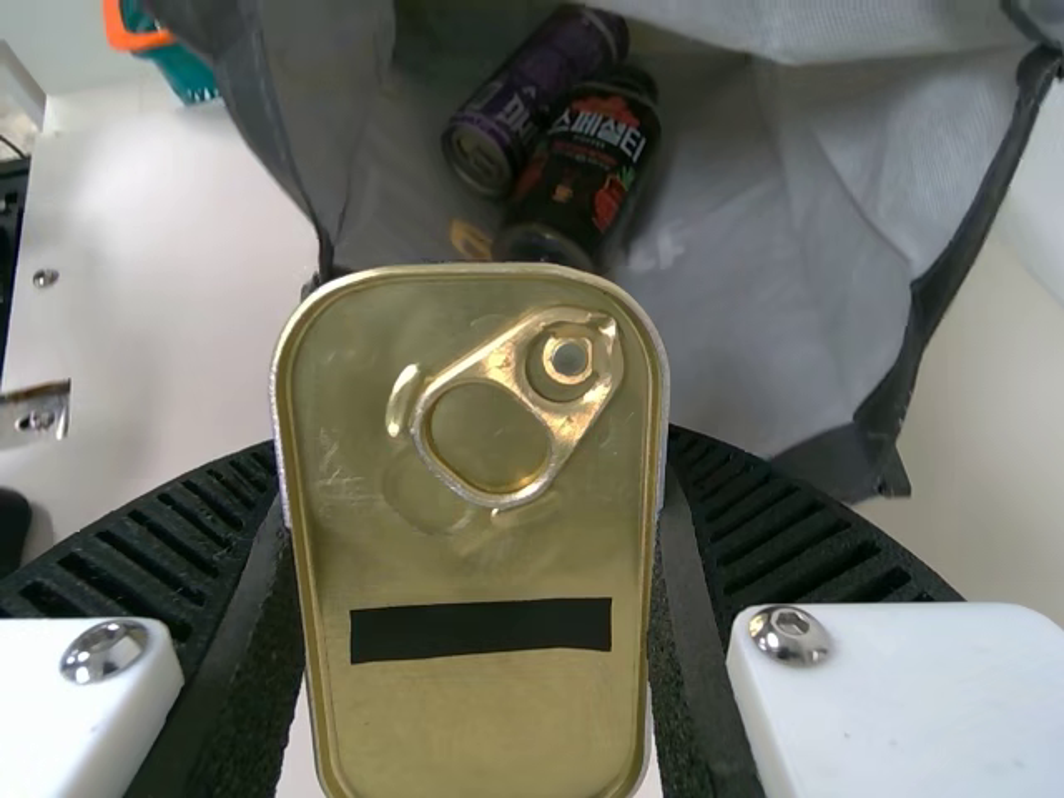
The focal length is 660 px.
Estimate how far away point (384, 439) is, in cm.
9.0
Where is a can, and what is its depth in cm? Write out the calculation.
Position in the image: (471, 424)
Opposite edges: (291, 530), (654, 530)
Size in the image = 654 - 291 = 363 px
Physical size ≈ 5.1 cm
Depth = focal length × physical size / size in the image = 660 × 5.1 / 363 = 9.3 cm
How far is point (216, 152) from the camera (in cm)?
46.0
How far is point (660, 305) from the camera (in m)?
0.373
